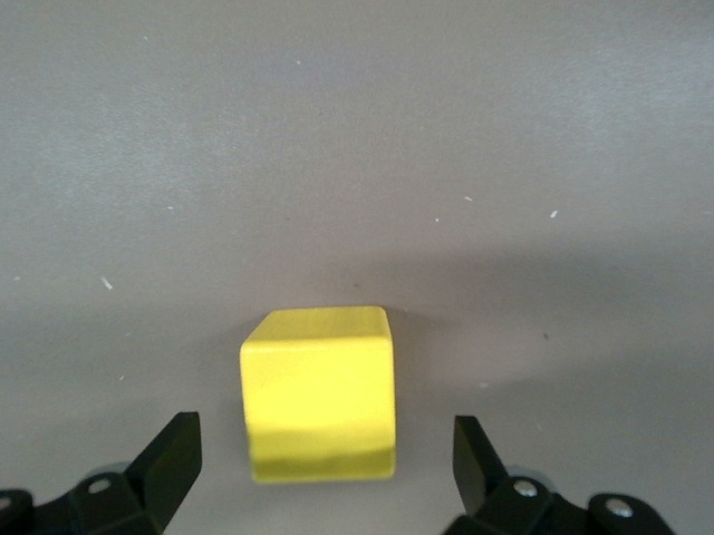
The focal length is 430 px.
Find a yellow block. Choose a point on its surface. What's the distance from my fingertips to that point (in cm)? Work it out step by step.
Where the fingertips would meet: pixel (331, 426), depth: about 16.4 cm
Yellow block: pixel (316, 365), depth: about 14.1 cm
Ahead = object depth - fingertip depth = 14.1 - 16.4 = -2.3 cm
Right of the fingertips: about -0.3 cm
Down from the fingertips: about -2.9 cm
Distance = sqrt(ahead^2 + right^2 + down^2) = sqrt((-2.3)^2 + (-0.3)^2 + (-2.9)^2) = 3.7 cm
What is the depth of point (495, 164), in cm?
17.5
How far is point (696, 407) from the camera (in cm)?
19.0
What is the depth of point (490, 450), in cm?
12.2
